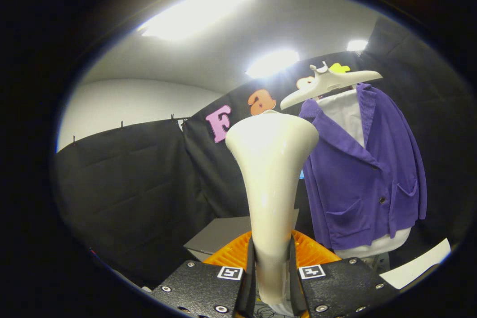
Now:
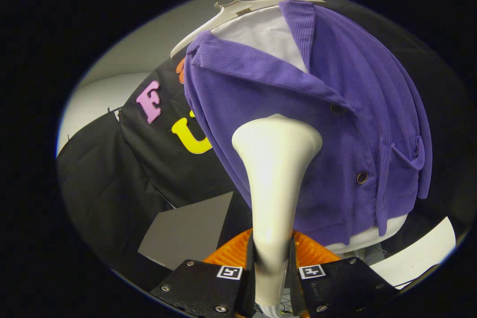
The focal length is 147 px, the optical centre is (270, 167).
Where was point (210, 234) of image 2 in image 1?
hidden
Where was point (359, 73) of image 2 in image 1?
[387, 148]
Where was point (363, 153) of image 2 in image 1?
[383, 188]
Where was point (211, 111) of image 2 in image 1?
[314, 158]
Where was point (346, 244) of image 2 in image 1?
[369, 247]
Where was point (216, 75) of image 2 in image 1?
[321, 140]
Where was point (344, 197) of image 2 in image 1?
[372, 211]
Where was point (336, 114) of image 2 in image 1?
[373, 169]
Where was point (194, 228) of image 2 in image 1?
hidden
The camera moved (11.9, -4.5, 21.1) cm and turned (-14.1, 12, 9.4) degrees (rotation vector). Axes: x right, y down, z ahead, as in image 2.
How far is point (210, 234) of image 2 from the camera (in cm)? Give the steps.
Same point in image 1: hidden, so can't triangulate
Depth by eye ≈ 29.2 cm
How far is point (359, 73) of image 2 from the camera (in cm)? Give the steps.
Same point in image 1: (387, 148)
Lens distortion: too large to triangulate
Depth by eye ≈ 12.5 cm
